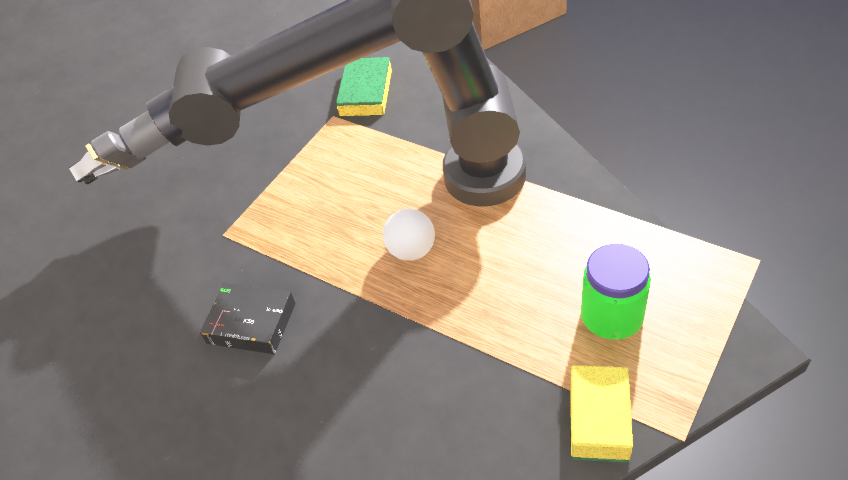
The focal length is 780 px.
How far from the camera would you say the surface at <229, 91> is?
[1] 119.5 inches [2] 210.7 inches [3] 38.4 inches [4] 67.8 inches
[3]
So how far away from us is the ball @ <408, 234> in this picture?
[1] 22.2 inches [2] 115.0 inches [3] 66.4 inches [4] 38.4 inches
[4]
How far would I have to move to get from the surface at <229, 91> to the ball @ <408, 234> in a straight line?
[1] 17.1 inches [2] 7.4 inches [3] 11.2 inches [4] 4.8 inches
[3]
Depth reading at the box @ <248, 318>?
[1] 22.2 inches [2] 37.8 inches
[2]
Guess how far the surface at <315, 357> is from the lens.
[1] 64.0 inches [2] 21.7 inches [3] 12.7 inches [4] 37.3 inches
[4]
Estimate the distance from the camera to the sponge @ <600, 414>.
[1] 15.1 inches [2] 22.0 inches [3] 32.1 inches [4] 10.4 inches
[3]
